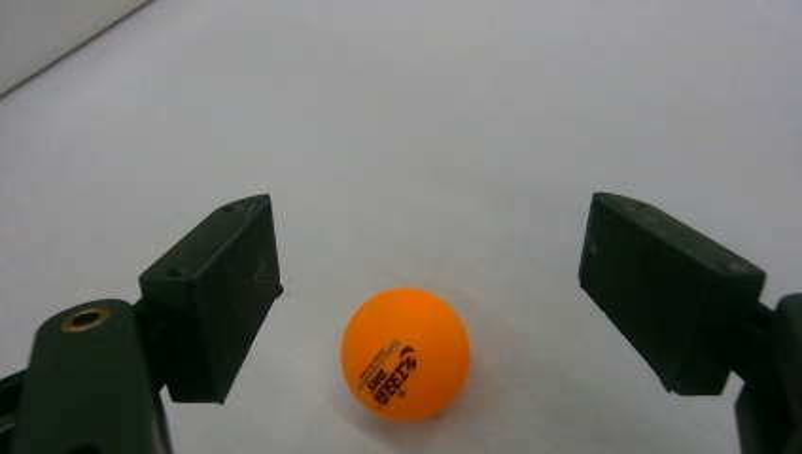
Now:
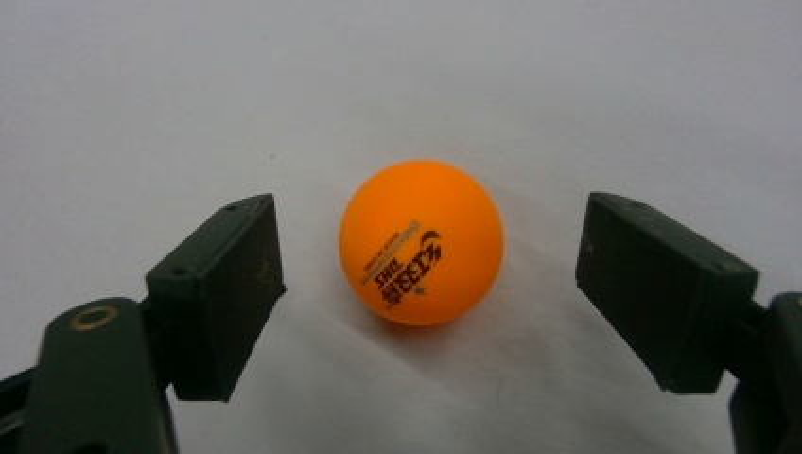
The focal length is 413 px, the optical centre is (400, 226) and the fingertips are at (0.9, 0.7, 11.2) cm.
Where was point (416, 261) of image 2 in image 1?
[397, 370]
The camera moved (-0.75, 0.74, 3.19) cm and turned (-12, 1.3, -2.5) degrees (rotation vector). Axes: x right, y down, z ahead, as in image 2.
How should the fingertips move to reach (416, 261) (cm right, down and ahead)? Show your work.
Match in image 1: (397, 370)
Lens distortion: small
With the camera's turn undone = (397, 370) rotated by (12, -1.3, 2.5) degrees = (384, 278)
Parallax in x = 384 − 416 = -32 px
Pixels from centre = 384 − 400 = -16 px
Depth = (focal length × move right − pixels from centre × move ahead) ÷ parallax = (413 × (-0.75) − (-16) × 3.19) ÷ (-32) = (-309.75 − (-51.04)) ÷ (-32) = -258.71 ÷ (-32) = 8.1 cm
Right of the camera = (x − centre x) × depth ÷ focal length = (416 − 400) × 8.1 ÷ 413 = 0.3 cm
Down from the camera = (y − centre y) × depth ÷ focal length = (261 − 226) × 8.1 ÷ 413 = 0.7 cm
Offset = (right, down, depth) − fingertips = (0.3, 0.7, 8.1) − (0.9, 0.7, 11.2) = (-0.6, 0.0, -3.1) cm
Between the fingers? maybe
